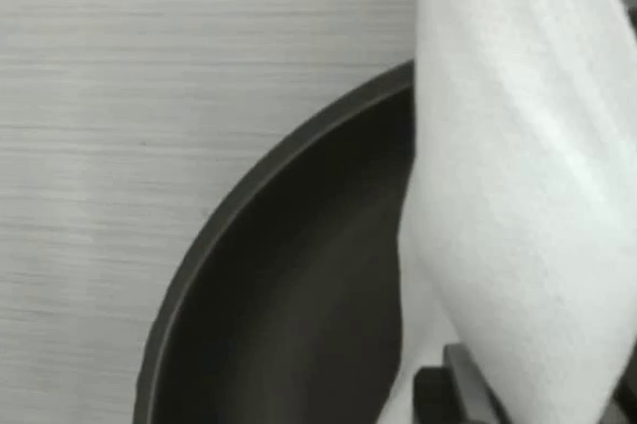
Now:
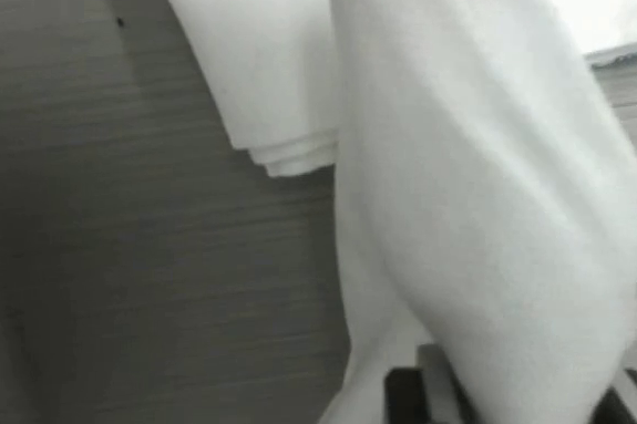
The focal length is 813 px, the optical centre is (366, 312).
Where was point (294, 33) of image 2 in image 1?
out of view
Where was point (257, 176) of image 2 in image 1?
out of view
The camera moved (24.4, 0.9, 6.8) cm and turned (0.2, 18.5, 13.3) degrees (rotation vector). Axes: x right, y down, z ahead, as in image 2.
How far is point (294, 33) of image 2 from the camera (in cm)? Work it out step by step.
Match in image 1: out of view, so can't triangulate
Estimated depth ≈ 21.6 cm
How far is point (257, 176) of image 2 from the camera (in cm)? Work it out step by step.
Match in image 1: out of view, so can't triangulate
Estimated depth ≈ 24.6 cm
